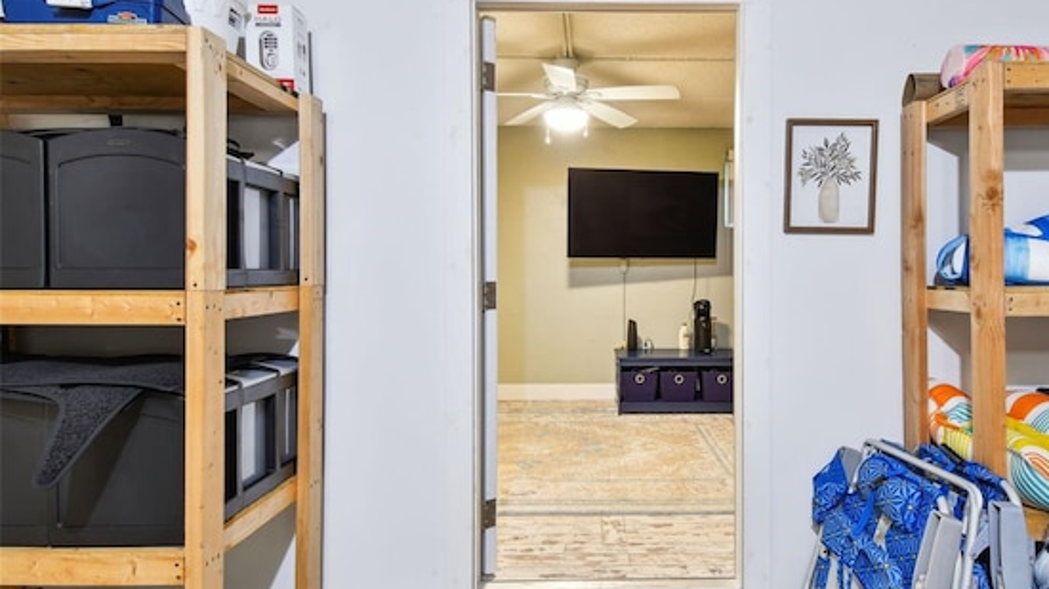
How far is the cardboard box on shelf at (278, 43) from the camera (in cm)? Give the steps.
Edges: (289, 4), (289, 91)
Actual size: about 24.1 cm
Size in pixels = 91 - 4 = 87 px
Focal length: about 660 px
Depth = focal length * actual size / size in pixels = 660 * 24.1 / 87 = 182.8 cm
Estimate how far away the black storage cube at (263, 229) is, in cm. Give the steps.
Edges: (257, 163), (257, 286)
Actual size: about 32.4 cm
Size in pixels = 286 - 163 = 123 px
Depth = focal length * actual size / size in pixels = 660 * 32.4 / 123 = 173.9 cm
